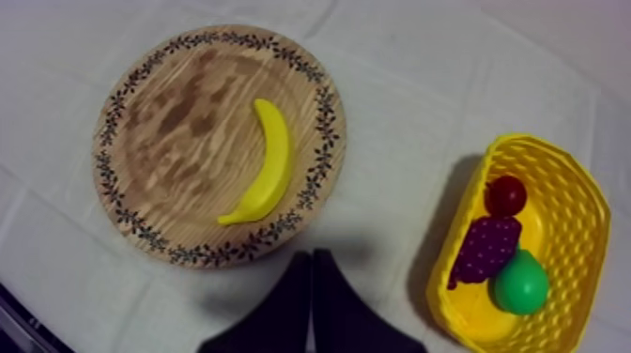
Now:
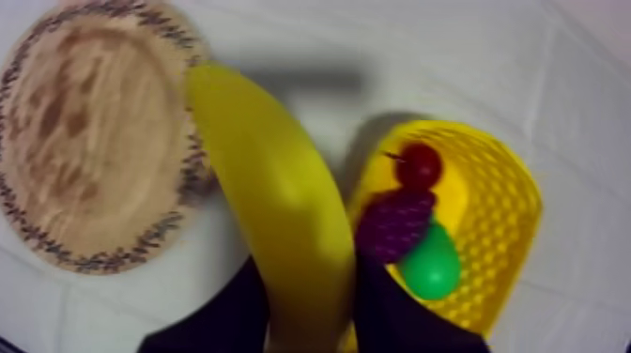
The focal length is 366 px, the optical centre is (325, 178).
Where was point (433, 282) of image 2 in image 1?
[527, 292]
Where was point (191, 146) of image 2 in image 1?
[316, 158]
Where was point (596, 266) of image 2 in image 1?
out of view
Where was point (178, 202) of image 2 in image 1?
[298, 205]
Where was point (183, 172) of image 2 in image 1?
[307, 179]
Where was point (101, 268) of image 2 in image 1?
[201, 260]
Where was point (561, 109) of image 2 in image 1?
[609, 163]
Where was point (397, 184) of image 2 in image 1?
[487, 214]
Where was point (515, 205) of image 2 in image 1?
[587, 223]
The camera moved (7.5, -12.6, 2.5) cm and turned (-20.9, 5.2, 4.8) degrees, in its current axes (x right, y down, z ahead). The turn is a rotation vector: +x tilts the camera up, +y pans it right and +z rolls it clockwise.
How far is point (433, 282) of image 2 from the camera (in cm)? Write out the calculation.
Same point in image 1: (527, 292)
Lens distortion: too large to triangulate
Depth by eye ≈ 33.3 cm
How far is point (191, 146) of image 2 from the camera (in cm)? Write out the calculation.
Same point in image 1: (316, 158)
Lens distortion: too large to triangulate
Depth by eye ≈ 32.8 cm
